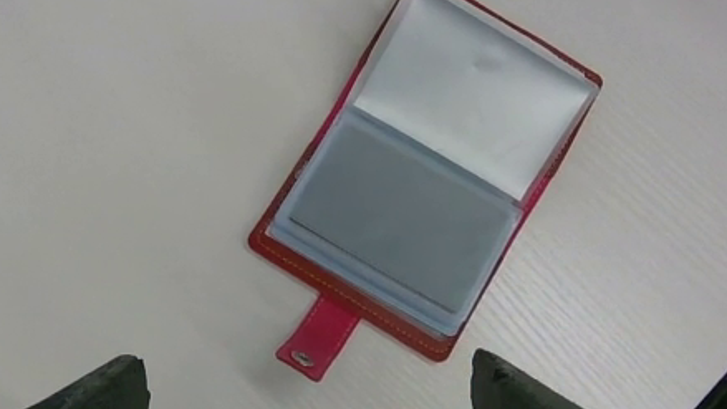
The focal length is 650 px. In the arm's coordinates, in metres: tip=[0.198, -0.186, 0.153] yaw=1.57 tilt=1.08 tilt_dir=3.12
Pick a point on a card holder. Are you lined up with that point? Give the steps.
Card holder: at (456, 116)
Spot straight below the gripper: (296, 398)
Offset right in the picture: about 0.072 m
Offset up in the picture: about 0.126 m
Picture right, in the arm's axes = (cos(yaw), sin(yaw)) = (cos(1.57), sin(1.57)) = (0.001, 1.000)
Picture up, in the arm's axes = (-sin(yaw), cos(yaw)) = (-1.000, 0.001)
Move = offset right * picture right + offset up * picture up = 0.072 * (0.001, 1.000) + 0.126 * (-1.000, 0.001) = (-0.126, 0.072) m
Goal = tip + move = (0.198, -0.186) + (-0.126, 0.072) = (0.072, -0.114) m
Length of the move = sqrt((-0.126)^2 + 0.072^2) = 0.145 m
Lined up (within 0.02 m)? 0.145 >= 0.02, so no
